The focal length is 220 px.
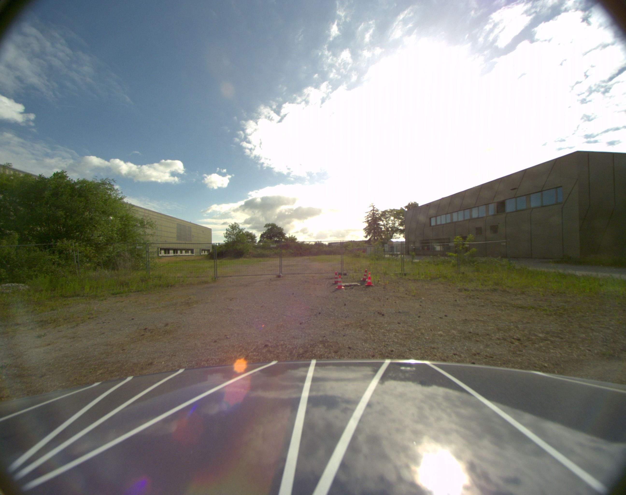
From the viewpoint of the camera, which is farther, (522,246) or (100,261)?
(522,246)

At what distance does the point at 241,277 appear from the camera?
44.0 ft

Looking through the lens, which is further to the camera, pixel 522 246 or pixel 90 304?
pixel 522 246

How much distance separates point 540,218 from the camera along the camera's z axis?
23.1 m

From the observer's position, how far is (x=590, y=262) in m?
16.3

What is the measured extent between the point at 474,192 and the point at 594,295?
1144 inches

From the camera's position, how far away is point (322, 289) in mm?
9005

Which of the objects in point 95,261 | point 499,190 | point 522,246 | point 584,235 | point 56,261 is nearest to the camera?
point 56,261

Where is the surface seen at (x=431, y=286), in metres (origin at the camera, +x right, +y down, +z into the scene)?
(5.06, 1.59, 9.47)

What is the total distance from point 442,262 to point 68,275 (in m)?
24.1

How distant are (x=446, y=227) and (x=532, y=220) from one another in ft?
43.2

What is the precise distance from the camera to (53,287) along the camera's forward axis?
9.41 m

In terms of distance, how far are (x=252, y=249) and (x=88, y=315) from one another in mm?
48730

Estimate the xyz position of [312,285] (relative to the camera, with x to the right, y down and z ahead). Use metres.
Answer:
(-0.07, 1.61, 10.10)

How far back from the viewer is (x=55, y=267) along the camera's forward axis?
10.6 m

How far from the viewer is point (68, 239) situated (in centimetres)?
1277

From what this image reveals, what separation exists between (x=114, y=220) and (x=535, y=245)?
37.8m

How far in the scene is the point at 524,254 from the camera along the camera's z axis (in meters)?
24.7

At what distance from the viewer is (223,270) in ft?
59.7

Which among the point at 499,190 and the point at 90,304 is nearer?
the point at 90,304

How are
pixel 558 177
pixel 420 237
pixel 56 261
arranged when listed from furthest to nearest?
pixel 420 237 > pixel 558 177 > pixel 56 261

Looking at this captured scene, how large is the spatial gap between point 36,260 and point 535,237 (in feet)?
129

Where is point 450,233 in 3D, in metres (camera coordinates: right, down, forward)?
(22.34, -2.72, 35.98)
